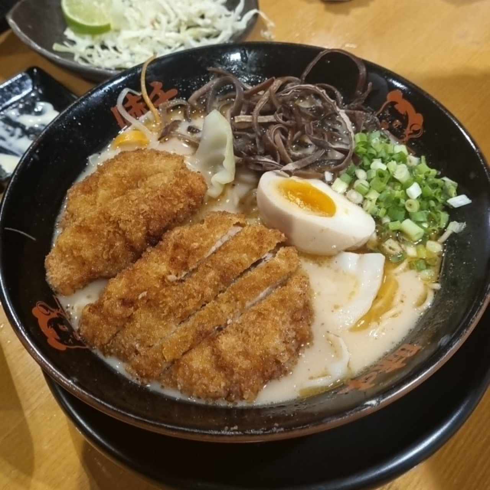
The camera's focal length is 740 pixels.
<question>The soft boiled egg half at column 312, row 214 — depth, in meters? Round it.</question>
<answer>Approximately 0.35 m</answer>
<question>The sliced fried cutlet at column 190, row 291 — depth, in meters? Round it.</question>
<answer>Approximately 0.33 m</answer>
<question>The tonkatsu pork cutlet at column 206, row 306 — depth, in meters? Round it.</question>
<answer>Approximately 0.33 m</answer>
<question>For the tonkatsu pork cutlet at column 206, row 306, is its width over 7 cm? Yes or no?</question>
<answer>Yes</answer>
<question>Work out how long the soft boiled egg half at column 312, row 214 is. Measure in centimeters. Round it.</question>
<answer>Approximately 6 cm</answer>
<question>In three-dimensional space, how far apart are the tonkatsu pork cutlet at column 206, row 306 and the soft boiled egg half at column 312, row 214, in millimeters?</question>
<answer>Approximately 67 mm</answer>
